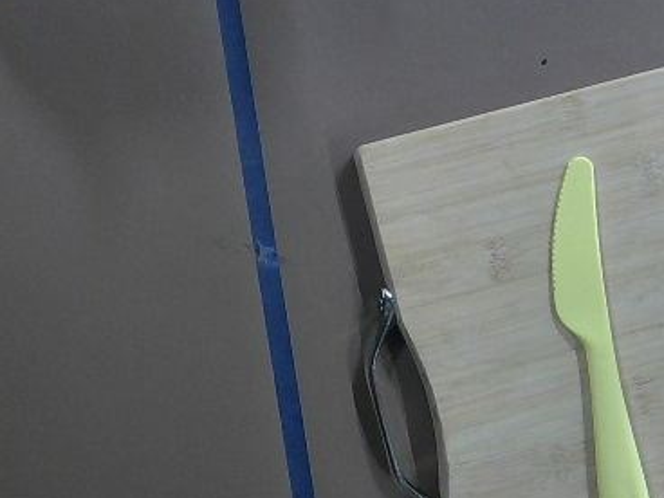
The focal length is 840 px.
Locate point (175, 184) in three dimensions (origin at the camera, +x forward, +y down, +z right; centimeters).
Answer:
(36.9, -2.8, -6.8)

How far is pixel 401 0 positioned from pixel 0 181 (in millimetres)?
191

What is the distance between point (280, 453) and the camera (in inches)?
14.68

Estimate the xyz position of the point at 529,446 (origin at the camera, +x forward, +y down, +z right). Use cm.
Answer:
(36.6, 8.7, 8.7)

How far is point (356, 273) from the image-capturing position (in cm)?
37.4

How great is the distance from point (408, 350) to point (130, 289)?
12.5 centimetres

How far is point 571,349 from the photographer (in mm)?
366

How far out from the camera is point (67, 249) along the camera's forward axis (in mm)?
367

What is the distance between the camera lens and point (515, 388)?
36.5cm

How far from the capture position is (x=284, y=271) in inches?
14.64

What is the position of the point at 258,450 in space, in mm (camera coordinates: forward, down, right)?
(372, 89, -32)

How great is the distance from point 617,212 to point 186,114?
0.19 metres

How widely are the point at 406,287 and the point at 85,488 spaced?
0.540 feet

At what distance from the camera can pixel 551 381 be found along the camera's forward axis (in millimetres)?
366

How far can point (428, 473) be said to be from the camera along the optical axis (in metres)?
0.38

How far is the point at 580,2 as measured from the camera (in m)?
0.38

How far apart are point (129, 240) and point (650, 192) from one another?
23.0cm

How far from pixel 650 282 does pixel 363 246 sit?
0.13 m
